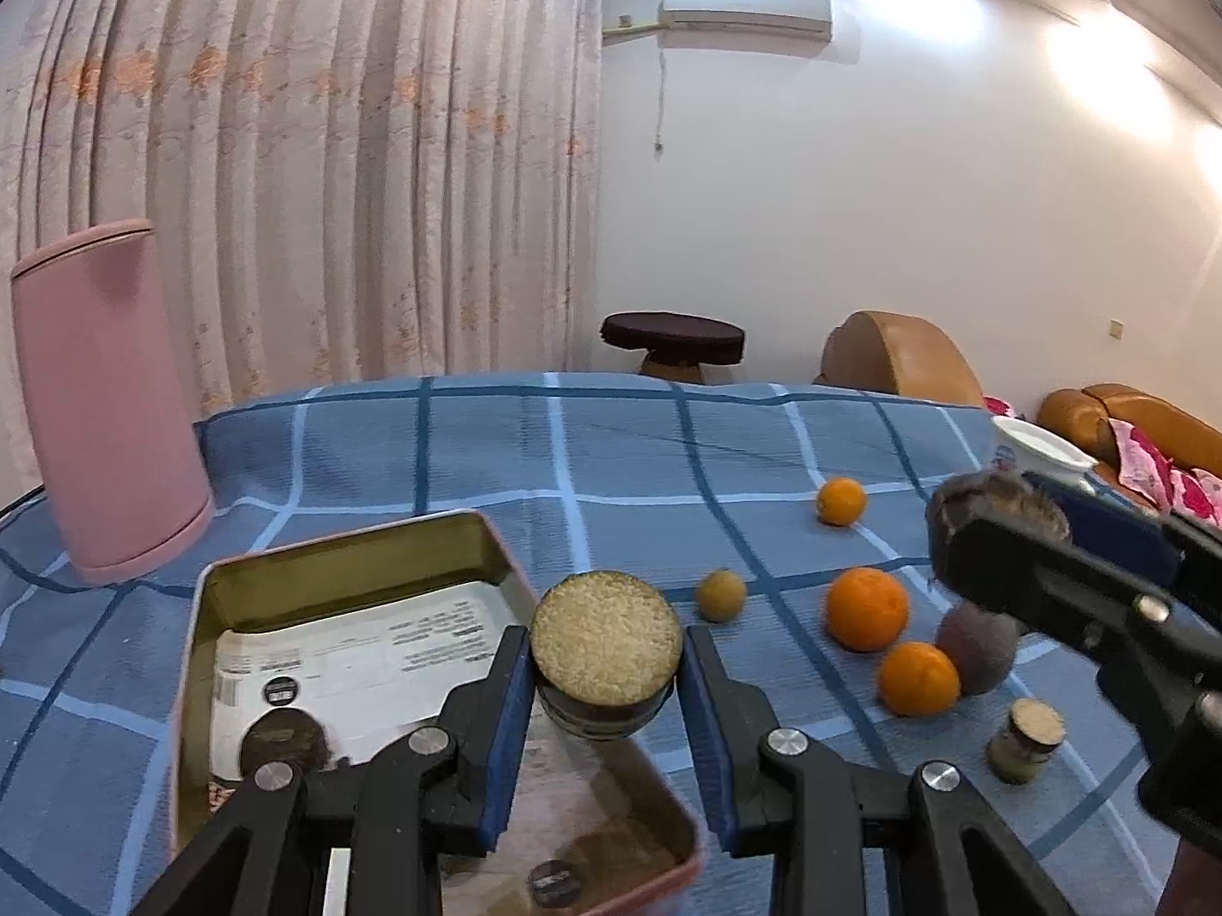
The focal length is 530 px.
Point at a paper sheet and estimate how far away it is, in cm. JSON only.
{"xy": [358, 679], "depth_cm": 21.2}
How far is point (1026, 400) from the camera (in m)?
2.019
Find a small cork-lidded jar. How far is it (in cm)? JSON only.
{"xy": [1024, 743], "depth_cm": 15.4}
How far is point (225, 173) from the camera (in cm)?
69.1
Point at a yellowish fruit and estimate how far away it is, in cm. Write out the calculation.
Location: (721, 595)
Edge pixels: (721, 569), (721, 624)
Span in pixels = 624 - 569 = 55 px
True span ≈ 2.8 cm
Depth = focal length × true span / span in pixels = 530 × 2.8 / 55 = 27.0 cm
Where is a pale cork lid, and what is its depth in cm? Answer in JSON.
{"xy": [607, 636], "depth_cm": 11.4}
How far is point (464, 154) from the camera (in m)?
1.358
